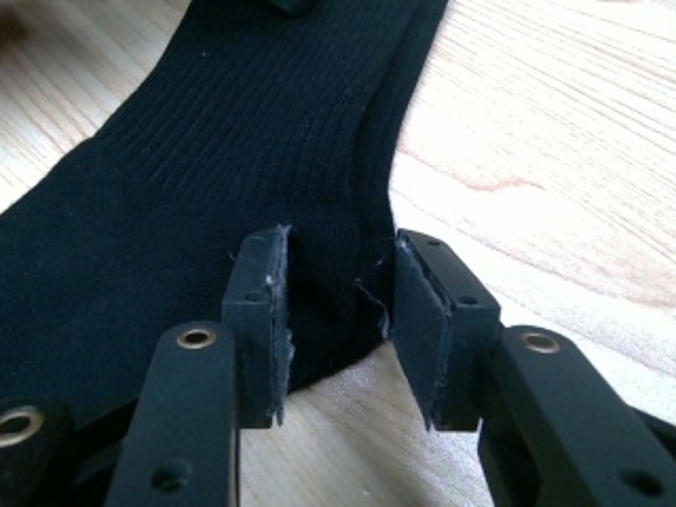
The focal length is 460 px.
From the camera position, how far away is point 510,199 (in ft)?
0.423

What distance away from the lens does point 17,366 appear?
8.8cm

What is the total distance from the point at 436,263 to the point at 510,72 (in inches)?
3.92

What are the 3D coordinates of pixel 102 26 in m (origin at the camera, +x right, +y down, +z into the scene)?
(-0.086, -0.083, 0.160)

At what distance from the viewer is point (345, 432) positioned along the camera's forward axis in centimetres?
9.9

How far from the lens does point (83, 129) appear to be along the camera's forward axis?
137 mm

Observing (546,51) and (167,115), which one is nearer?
(167,115)

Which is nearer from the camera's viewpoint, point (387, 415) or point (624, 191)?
point (387, 415)

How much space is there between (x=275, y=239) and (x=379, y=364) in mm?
36

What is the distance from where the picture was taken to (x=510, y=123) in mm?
142

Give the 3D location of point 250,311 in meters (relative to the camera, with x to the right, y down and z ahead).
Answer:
(-0.014, 0.009, 0.070)

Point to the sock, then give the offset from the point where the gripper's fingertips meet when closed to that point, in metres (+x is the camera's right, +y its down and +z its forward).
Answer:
[205, 136], offset (-0.037, -0.039, 0.011)

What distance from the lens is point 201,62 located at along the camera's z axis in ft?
0.472

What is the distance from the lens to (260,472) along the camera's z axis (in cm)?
9.5

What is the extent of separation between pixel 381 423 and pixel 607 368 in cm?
5.3

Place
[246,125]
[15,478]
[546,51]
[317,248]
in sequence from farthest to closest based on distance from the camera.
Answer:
1. [546,51]
2. [246,125]
3. [317,248]
4. [15,478]

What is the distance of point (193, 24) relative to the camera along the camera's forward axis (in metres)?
0.155

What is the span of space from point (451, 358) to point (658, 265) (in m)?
0.080
